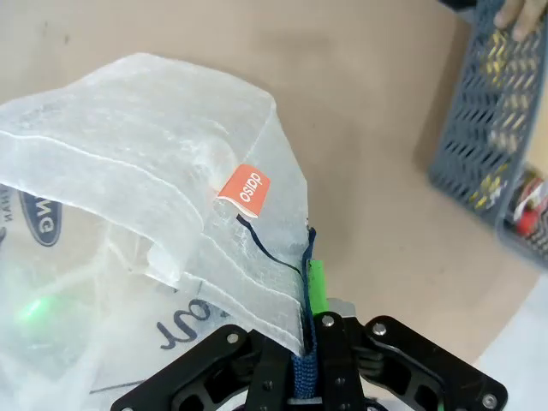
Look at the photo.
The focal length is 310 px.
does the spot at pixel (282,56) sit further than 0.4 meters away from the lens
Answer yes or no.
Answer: No
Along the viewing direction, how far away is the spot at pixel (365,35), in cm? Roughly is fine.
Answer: 30 centimeters
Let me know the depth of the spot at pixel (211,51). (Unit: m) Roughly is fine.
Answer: 0.32 meters
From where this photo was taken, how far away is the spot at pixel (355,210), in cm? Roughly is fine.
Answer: 38 centimeters
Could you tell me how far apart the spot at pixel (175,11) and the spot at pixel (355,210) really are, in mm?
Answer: 331 millimeters
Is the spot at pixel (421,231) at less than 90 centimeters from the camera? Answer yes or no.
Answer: Yes
